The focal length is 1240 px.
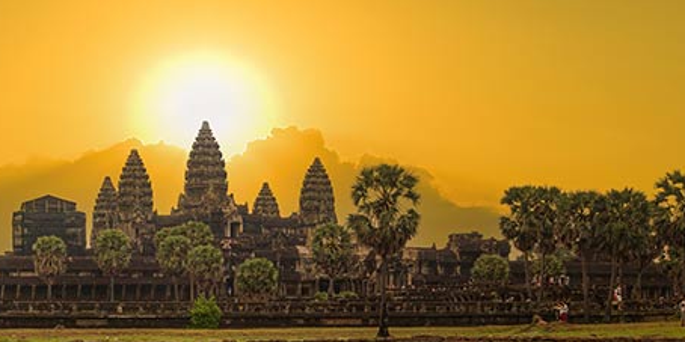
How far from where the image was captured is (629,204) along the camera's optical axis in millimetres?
80591

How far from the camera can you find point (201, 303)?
77.3 m

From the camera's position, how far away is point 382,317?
228 ft

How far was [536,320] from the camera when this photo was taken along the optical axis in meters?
75.7

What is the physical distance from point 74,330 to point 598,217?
33833 millimetres

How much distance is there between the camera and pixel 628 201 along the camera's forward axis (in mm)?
80785

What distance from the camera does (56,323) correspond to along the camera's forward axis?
75.2m

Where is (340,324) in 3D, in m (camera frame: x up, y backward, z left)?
(-9.82, -79.19, 0.14)

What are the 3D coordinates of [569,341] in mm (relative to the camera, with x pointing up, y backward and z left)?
(-7731, -56882, -10242)

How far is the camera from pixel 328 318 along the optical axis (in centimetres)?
7909

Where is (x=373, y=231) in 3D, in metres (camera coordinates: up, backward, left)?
(-3.49, -71.96, -1.77)

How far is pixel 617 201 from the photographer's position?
80.5 m

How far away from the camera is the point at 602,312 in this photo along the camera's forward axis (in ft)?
265

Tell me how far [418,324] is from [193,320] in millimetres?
14316
